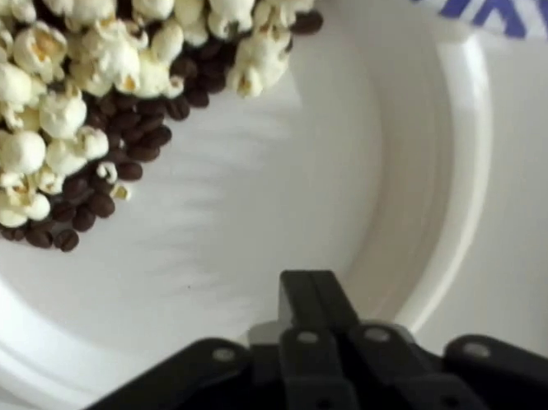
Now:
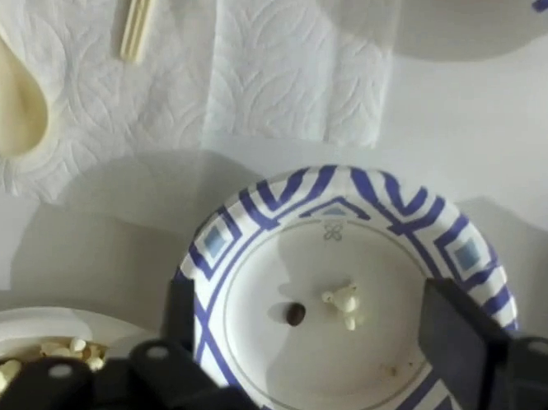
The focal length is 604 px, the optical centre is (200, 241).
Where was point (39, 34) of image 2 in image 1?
out of view
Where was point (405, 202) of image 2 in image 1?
out of view
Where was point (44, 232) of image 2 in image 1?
out of view
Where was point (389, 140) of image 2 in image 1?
out of view
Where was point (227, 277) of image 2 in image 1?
out of view
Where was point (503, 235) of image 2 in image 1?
out of view
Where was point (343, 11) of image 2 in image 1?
out of view
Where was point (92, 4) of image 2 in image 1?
out of view
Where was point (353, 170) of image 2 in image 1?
out of view
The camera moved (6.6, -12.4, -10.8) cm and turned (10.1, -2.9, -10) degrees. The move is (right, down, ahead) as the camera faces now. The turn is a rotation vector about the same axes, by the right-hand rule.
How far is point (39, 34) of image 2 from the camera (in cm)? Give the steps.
Same point in image 1: out of view, so can't triangulate
Estimated depth ≈ 27.8 cm
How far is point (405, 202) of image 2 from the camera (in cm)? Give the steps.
Same point in image 1: out of view, so can't triangulate
Estimated depth ≈ 24.2 cm
